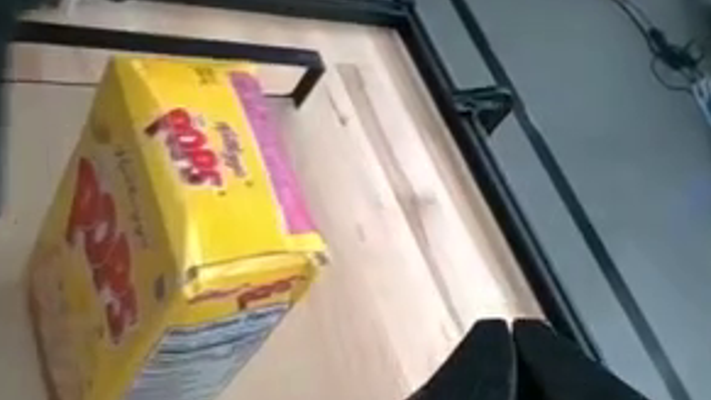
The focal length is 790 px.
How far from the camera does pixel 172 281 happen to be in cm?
19.2

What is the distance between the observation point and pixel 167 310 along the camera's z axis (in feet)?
0.645

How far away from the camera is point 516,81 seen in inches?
99.06

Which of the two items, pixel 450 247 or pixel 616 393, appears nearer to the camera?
pixel 616 393

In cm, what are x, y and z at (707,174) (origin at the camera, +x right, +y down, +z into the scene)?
(127.7, -9.3, 274.6)

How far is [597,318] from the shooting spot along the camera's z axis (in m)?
2.002

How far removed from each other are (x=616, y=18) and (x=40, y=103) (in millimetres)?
3180

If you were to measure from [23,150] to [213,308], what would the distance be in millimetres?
171

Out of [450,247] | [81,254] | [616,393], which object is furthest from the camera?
[450,247]

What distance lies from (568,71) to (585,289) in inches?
38.11

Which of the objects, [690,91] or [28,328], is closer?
[28,328]

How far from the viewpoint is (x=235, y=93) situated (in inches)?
8.77

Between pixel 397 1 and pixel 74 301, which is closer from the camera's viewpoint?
pixel 74 301

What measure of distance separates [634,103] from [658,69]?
38.6 cm

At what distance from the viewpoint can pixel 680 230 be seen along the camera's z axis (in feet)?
7.975

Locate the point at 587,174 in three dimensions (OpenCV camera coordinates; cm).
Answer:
(71.9, -7.9, 238.1)

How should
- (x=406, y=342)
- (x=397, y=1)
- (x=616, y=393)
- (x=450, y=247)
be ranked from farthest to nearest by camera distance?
(x=397, y=1), (x=450, y=247), (x=406, y=342), (x=616, y=393)

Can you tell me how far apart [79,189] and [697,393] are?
6.799 ft

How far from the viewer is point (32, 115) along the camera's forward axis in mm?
345

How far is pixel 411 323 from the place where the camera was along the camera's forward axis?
0.573 m

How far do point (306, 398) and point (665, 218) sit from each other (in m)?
2.349

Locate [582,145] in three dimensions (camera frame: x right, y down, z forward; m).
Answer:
(0.731, -0.175, 2.474)

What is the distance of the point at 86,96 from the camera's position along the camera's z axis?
1.190 ft
